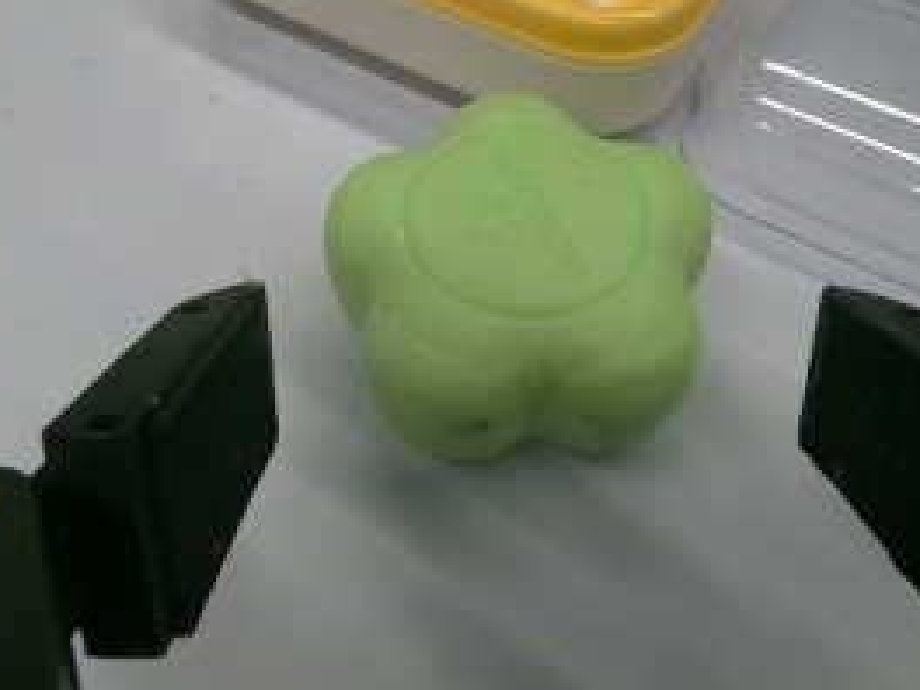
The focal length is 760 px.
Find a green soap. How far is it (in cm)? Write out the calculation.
Location: (520, 277)
Edges: (329, 277), (698, 277)
Size in pixels = 698 − 329 = 369 px
Actual size ≈ 5.9 cm
Depth = focal length × actual size ÷ size in pixels = 760 × 5.9 ÷ 369 = 12.2 cm
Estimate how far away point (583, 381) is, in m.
0.109
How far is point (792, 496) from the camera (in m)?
0.130
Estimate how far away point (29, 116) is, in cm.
17.7
